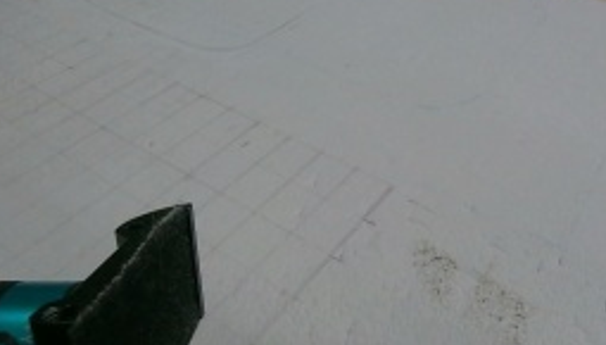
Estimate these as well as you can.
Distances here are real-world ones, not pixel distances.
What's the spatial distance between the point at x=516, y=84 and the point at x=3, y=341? 27.9 cm
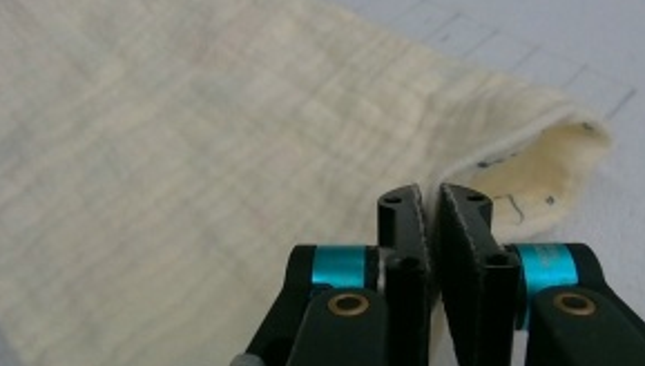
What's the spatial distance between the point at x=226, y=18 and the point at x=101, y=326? 14.9 cm
